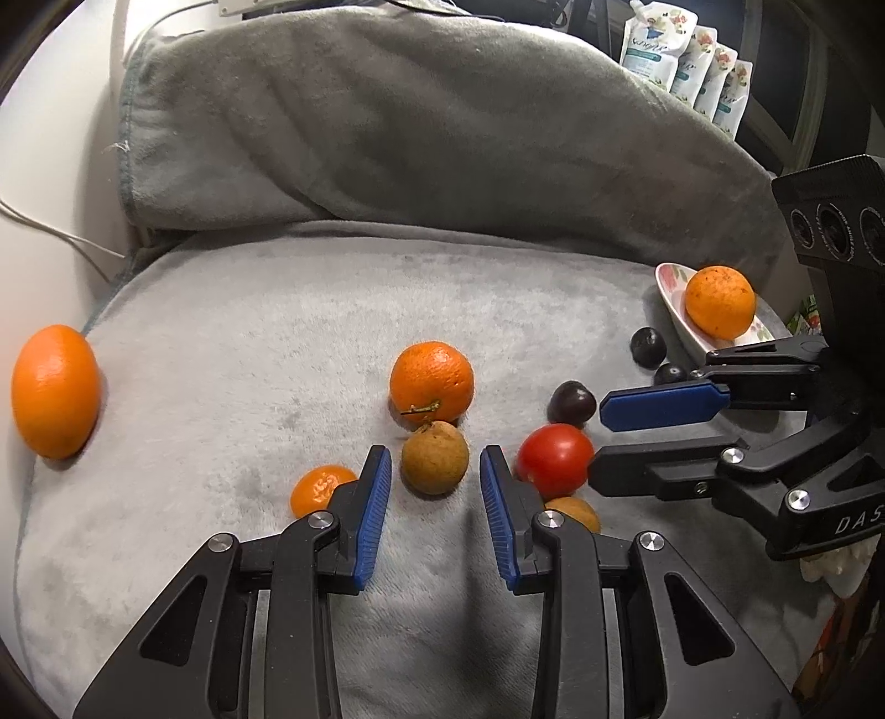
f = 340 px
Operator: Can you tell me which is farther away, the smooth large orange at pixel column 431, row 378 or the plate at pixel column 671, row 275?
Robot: The plate.
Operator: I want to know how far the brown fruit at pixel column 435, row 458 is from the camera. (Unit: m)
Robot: 0.122 meters.
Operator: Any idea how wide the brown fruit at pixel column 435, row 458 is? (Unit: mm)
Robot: 28 millimeters.
